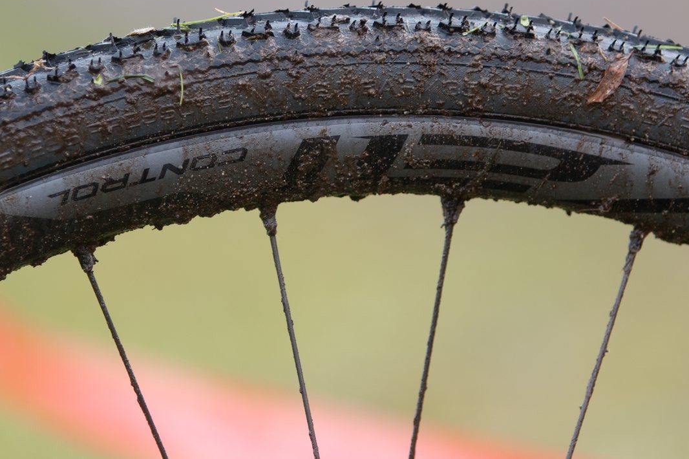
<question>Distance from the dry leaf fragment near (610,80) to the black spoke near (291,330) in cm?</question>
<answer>12.8 cm.</answer>
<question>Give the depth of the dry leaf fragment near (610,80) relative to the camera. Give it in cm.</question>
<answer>40.6 cm.</answer>
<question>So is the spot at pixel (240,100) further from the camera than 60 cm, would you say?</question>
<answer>Nope.</answer>
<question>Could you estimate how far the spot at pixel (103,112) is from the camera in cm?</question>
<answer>38.3 cm.</answer>
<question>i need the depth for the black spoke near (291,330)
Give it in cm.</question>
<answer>42.4 cm.</answer>
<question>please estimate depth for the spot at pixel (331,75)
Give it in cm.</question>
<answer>39.5 cm.</answer>
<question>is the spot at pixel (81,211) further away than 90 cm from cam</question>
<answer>Nope.</answer>
